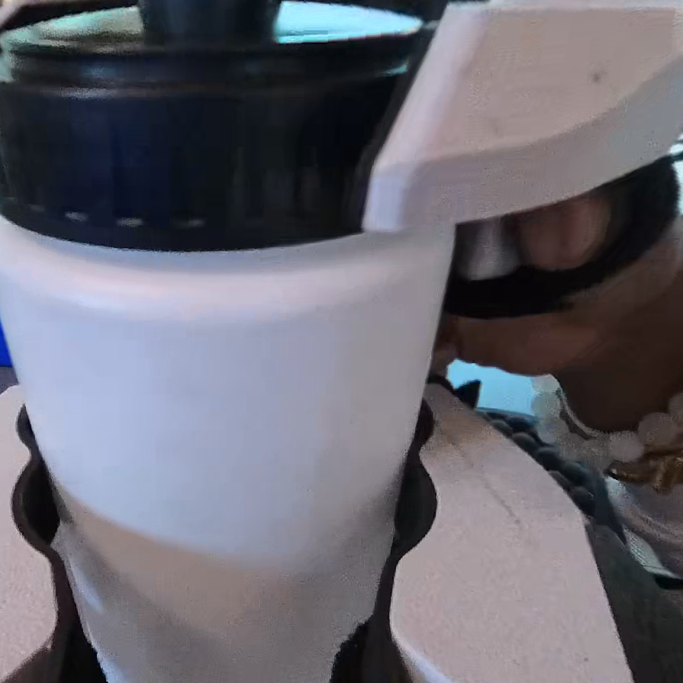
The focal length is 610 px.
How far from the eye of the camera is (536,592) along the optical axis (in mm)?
79

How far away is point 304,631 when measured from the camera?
95 millimetres

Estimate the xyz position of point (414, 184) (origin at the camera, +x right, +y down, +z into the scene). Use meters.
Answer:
(0.005, -0.013, 0.058)

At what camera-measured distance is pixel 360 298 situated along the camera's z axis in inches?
2.89

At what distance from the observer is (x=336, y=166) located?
0.222 ft

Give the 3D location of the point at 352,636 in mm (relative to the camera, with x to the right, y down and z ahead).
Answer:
(1, 52, 103)

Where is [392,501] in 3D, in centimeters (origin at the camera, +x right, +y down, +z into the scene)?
(0.7, 2.7, 10.1)

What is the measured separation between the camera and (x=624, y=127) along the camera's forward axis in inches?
2.94

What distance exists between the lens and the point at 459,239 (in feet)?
0.351

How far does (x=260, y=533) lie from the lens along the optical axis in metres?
0.083

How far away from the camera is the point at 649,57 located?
0.075 metres

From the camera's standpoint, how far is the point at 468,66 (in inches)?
2.49
